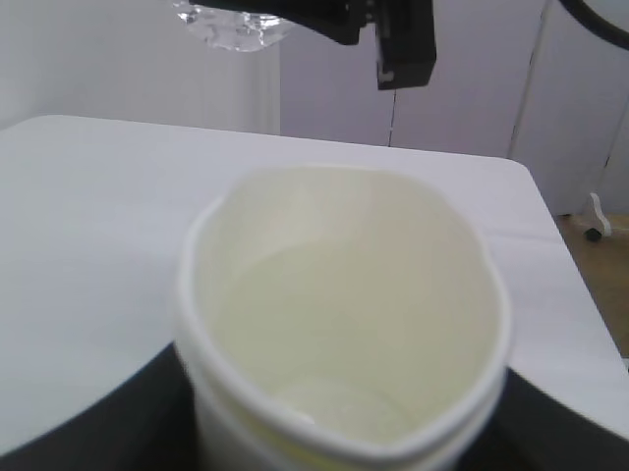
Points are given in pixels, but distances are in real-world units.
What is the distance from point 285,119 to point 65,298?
116.4 cm

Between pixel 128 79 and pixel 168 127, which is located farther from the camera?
pixel 128 79

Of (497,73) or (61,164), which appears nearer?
(61,164)

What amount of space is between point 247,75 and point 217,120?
0.151 m

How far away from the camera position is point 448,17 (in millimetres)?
1342

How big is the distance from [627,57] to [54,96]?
4.976 feet

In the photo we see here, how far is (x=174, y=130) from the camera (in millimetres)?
584

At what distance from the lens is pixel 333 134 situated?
147.2cm

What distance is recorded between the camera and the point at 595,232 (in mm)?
1670

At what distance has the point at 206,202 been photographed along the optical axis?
0.423m

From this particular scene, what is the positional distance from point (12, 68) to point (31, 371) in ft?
1.450

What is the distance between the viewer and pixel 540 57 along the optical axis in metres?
1.419

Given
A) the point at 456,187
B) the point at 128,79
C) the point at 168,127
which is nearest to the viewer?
the point at 456,187

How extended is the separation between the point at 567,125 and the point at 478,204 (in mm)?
1306

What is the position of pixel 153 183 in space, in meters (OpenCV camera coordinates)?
(-0.149, -0.033, 0.451)

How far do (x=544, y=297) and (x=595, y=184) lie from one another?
1.563 meters

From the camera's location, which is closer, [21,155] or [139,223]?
[139,223]

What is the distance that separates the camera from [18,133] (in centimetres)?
54.9

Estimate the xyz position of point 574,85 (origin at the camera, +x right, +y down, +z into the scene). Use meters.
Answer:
(0.781, -0.403, 1.467)

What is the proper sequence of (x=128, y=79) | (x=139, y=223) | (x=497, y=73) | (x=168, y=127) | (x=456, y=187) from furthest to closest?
1. (x=497, y=73)
2. (x=128, y=79)
3. (x=168, y=127)
4. (x=456, y=187)
5. (x=139, y=223)

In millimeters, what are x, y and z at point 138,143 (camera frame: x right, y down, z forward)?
(-195, -84, 538)

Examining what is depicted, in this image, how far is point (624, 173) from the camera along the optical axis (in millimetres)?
1634

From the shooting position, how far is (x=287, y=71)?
1336mm
